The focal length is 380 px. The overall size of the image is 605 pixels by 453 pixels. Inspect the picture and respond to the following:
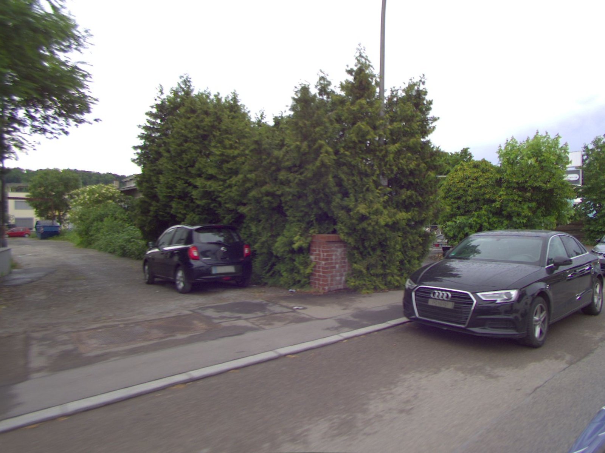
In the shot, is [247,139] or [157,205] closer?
[247,139]

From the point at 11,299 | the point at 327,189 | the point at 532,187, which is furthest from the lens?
the point at 532,187

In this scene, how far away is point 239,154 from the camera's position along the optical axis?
10847 millimetres

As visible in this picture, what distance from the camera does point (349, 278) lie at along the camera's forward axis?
7.88 m

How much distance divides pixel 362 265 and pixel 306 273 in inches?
47.6

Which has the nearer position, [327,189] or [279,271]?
[327,189]

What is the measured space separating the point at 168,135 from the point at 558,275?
12.8 meters

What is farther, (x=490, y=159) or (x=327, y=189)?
(x=490, y=159)

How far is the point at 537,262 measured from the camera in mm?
4986

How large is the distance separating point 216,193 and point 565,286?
28.6 feet

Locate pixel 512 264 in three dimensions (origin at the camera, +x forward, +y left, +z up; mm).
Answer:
(4763, -2709, -467)

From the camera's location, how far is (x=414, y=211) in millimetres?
8389

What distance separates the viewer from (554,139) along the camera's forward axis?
46.4ft

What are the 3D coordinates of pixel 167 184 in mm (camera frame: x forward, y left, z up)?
(12972, 4605, 1398)

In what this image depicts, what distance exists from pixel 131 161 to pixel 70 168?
65257 mm

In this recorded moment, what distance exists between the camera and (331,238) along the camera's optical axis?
7733 mm

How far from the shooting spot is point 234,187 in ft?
33.6

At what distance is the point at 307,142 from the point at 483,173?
9809mm

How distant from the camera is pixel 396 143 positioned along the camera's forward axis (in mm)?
7679

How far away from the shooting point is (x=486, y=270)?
4813 mm

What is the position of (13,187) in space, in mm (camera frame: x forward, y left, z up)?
(76027, 57260, 7424)

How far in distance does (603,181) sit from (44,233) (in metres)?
49.4

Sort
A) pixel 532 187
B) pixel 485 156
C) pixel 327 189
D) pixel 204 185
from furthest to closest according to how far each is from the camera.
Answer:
pixel 485 156, pixel 532 187, pixel 204 185, pixel 327 189
